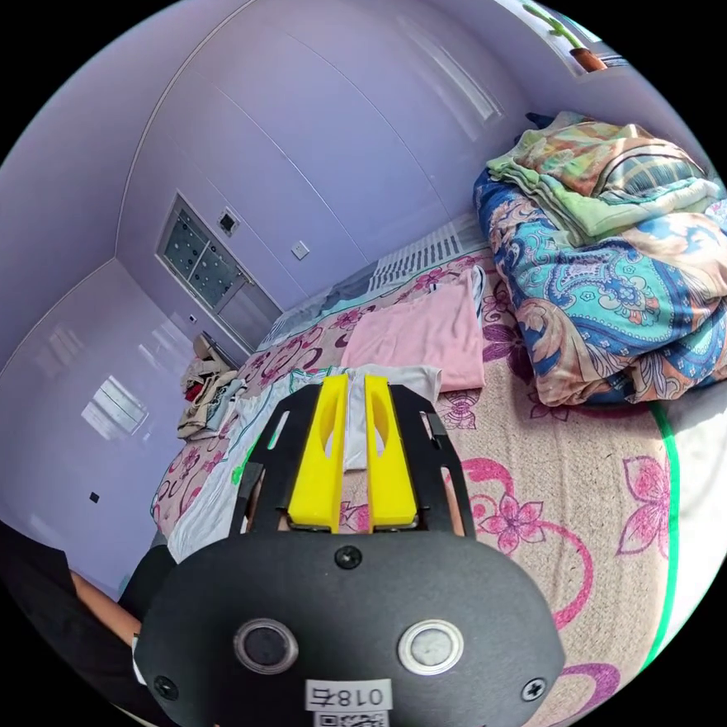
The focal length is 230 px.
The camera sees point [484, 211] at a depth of 0.594 m.
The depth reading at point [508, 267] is 0.362 m.
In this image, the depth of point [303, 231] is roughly 1.328 m.
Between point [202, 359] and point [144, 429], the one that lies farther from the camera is point [202, 359].
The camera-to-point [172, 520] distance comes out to 0.511 m.
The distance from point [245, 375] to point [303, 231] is 0.952 m.
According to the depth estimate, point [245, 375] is 1.188 m from the camera.
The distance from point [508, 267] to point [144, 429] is 3.191 m.
